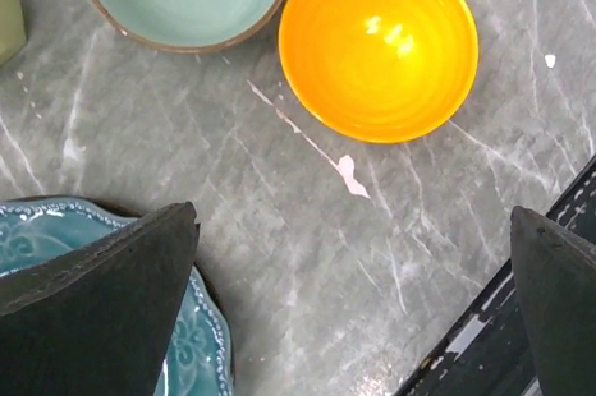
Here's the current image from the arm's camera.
(1) In the photo, is the orange-yellow bowl seen at (379, 38) right or left of the teal plate seen at (13, 234)?
A) left B) right
Solution: B
(2) Is advancing the gripper 10 cm enough to take its fingertips past the orange-yellow bowl seen at (379, 38)?
A) Yes B) No
Solution: B
(3) Going by the picture alone, is the orange-yellow bowl seen at (379, 38) up or down from the teal plate seen at (13, 234)? Select one.
A) down B) up
Solution: B
